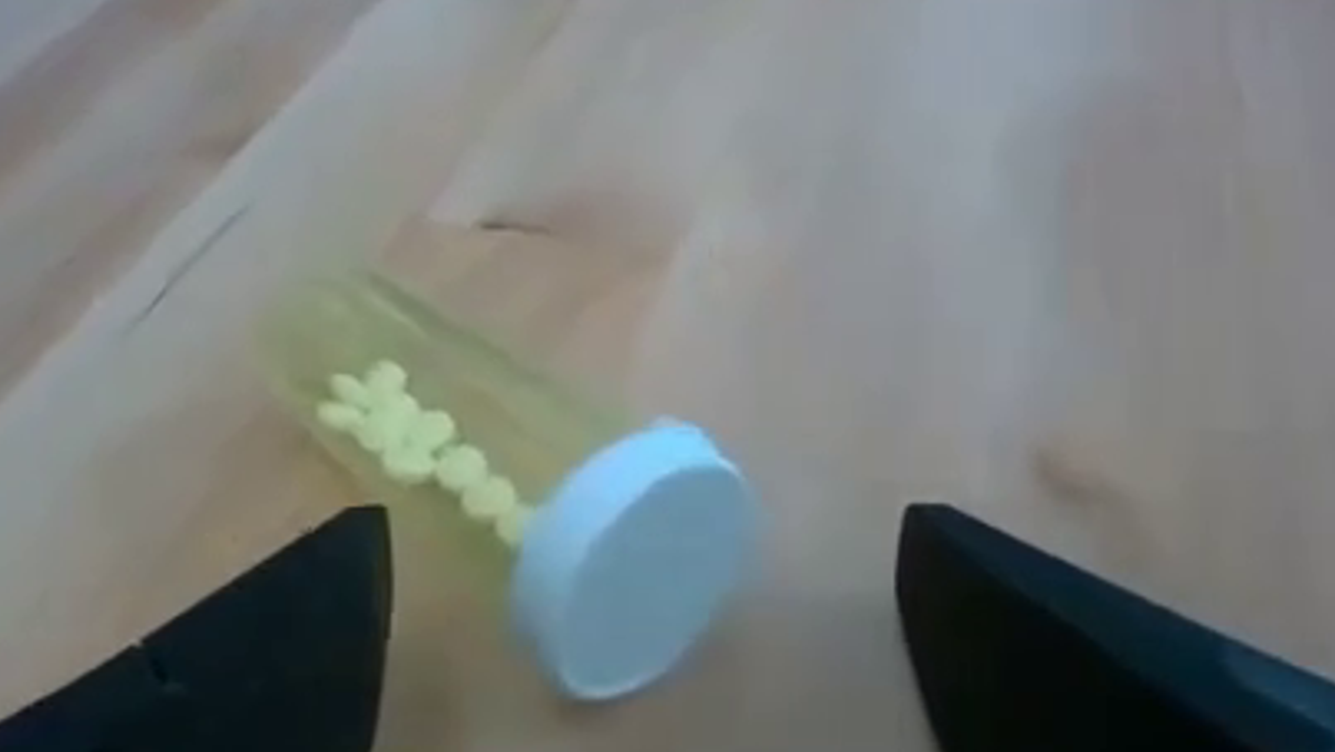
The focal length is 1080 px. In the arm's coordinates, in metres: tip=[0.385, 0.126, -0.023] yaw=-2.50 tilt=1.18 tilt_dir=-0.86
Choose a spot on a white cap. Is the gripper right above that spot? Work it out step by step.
White cap: pixel (637, 538)
Going straight down, the gripper lands at: (673, 559)
Error right in the image ≈ -0.003 m
Error up in the image ≈ -0.006 m
Image right, in the arm's axes = (cos(yaw), sin(yaw)) = (cos(-2.50), sin(-2.50)) = (-0.801, -0.598)
Image up, in the arm's axes = (-sin(yaw), cos(yaw)) = (0.598, -0.801)
Move = error right * image right + error up * image up = -0.003 * (-0.801, -0.598) + (-0.006) * (0.598, -0.801) = (-0.001, 0.007) m
Goal = tip + move = (0.385, 0.126) + (-0.001, 0.007) = (0.384, 0.133) m
Distance to move = sqrt((-0.001)^2 + 0.007^2) = 0.007 m
Lined up (within 0.02 m)? 0.007 < 0.02, so yes
